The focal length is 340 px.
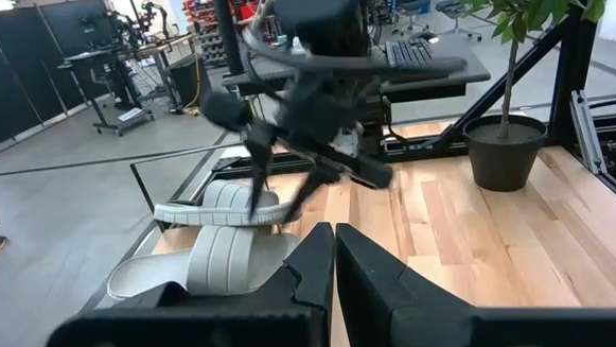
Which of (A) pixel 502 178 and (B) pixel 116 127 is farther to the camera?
(B) pixel 116 127

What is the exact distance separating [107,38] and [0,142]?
199.5 cm

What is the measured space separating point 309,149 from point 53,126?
593.2 cm

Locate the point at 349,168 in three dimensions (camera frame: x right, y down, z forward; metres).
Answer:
(0.037, -0.005, 0.315)

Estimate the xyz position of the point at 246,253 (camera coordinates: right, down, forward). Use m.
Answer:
(-0.075, 0.097, 0.415)

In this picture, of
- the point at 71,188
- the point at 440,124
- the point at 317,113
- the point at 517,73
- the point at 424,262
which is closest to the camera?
the point at 317,113

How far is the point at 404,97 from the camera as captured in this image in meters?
0.970

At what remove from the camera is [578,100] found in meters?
0.622

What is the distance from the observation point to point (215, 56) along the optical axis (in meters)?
4.890

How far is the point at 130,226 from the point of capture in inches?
91.68

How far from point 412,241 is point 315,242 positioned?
0.467m

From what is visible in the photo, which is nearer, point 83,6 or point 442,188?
point 442,188

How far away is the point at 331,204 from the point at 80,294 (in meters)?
1.871

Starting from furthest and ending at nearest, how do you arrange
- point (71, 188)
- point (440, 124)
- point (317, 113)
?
point (71, 188) → point (440, 124) → point (317, 113)

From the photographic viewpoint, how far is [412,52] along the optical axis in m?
1.160

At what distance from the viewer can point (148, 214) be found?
2419 mm

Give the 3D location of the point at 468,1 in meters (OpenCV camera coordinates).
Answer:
(0.214, -0.230, 0.463)

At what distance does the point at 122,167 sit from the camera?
3.272 meters

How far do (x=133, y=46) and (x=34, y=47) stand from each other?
136.2 cm

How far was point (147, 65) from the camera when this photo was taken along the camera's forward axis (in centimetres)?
461.2

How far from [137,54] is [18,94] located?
1.715 m

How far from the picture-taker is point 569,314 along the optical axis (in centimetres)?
3.5

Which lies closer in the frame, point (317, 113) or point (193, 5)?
point (317, 113)
